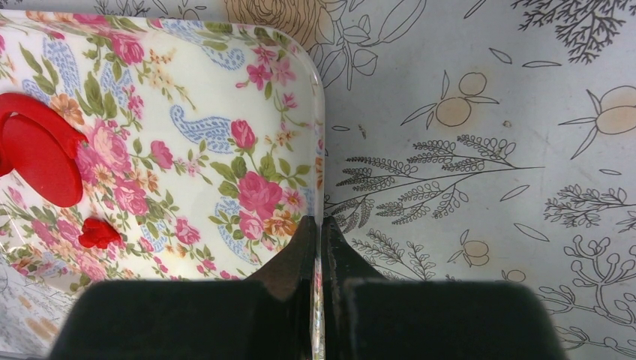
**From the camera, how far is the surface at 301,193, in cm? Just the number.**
14.7

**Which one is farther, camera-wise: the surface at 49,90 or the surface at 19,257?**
surface at 19,257

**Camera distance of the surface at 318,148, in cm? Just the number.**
13.2

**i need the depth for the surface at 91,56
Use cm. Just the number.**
15.4

